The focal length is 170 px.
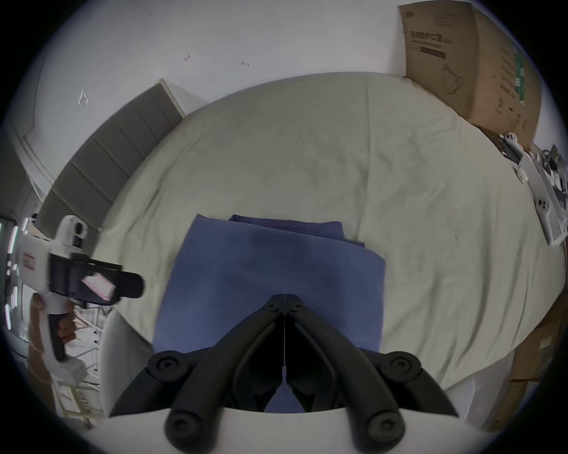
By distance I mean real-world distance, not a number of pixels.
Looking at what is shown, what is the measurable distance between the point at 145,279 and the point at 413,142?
21.54 inches

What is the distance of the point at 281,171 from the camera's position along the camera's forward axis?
26.1cm

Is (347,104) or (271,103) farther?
(271,103)

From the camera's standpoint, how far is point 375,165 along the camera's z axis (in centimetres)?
22.1

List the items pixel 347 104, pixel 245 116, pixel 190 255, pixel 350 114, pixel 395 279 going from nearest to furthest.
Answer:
pixel 395 279
pixel 190 255
pixel 350 114
pixel 347 104
pixel 245 116

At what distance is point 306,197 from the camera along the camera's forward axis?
0.724ft

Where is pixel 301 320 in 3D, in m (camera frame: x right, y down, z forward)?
(0.009, 0.046, 0.075)

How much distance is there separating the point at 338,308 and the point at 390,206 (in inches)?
5.60

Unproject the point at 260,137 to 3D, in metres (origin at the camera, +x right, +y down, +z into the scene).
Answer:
(-0.053, -0.203, 0.342)

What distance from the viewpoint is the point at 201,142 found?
0.434m

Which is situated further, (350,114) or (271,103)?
(271,103)

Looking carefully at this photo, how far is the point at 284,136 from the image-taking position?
1.043 ft

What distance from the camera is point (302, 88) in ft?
1.640

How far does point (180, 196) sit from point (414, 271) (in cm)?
41.0

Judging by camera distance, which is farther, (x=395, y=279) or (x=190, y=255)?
(x=190, y=255)

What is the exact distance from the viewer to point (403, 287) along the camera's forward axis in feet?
0.440

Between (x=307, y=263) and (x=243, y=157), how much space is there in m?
0.266

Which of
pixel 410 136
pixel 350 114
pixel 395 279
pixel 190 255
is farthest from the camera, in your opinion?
pixel 350 114

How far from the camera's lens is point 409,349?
10.1cm

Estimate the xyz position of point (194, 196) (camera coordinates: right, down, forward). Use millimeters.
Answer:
(-173, -61, 293)

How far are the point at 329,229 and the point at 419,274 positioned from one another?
11.4 centimetres

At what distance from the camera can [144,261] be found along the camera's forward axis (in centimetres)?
24.3

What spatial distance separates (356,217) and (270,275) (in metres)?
0.122
